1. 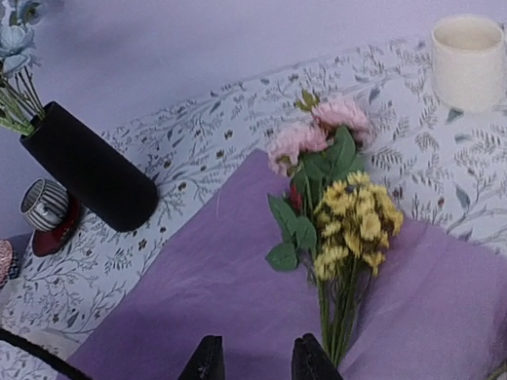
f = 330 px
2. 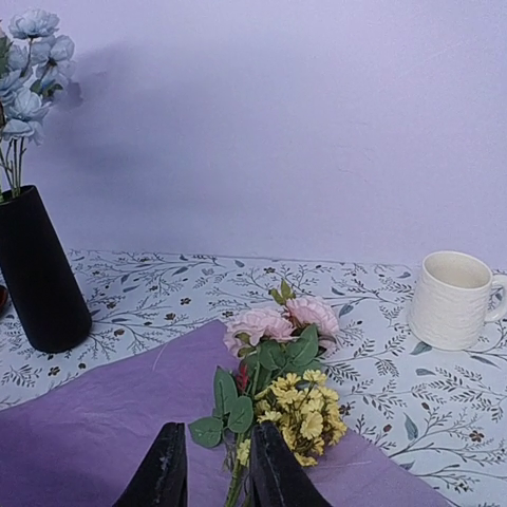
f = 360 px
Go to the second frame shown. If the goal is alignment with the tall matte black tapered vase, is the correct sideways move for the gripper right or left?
Left

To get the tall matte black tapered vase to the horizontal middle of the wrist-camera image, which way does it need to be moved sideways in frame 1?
Right

